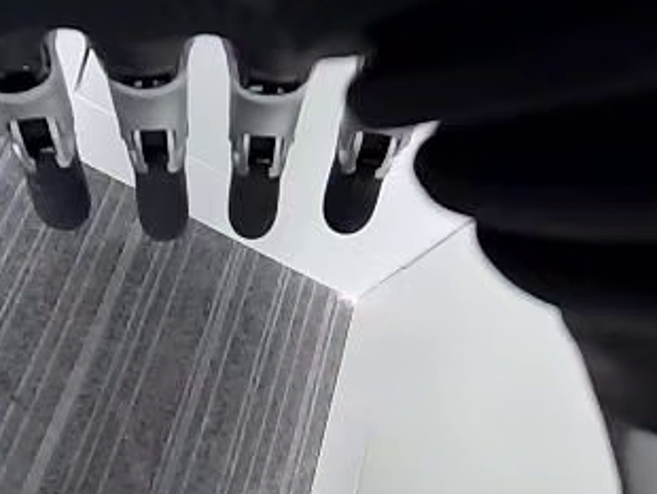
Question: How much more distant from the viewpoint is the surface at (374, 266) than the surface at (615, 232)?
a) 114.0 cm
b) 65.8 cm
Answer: b)

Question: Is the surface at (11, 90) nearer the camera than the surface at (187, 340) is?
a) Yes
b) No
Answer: a)

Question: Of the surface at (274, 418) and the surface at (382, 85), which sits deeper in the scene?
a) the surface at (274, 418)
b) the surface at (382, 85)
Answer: a)

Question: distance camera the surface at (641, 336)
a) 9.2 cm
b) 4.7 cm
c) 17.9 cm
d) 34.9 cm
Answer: a)

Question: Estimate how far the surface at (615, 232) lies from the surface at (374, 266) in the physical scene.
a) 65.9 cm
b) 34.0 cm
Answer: a)

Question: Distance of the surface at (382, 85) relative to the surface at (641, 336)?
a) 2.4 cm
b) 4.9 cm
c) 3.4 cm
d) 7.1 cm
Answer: b)

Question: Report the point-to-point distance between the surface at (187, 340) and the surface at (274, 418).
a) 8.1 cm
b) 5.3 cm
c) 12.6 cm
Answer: c)

